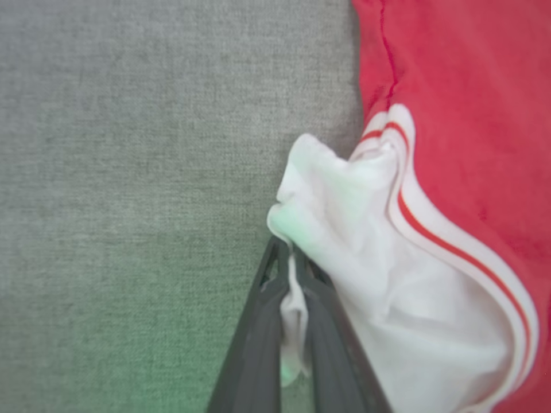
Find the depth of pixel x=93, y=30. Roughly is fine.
Approximately 4 inches.

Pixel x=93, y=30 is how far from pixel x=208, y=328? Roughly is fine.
Approximately 5 inches.

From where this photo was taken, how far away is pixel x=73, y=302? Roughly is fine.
Approximately 4 inches.

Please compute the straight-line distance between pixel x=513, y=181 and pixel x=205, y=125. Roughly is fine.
Approximately 5 inches.

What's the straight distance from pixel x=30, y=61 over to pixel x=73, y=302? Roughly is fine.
Approximately 4 inches.

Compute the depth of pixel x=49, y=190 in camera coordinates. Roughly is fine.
Approximately 4 inches.

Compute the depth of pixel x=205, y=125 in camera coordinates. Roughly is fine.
Approximately 4 inches.

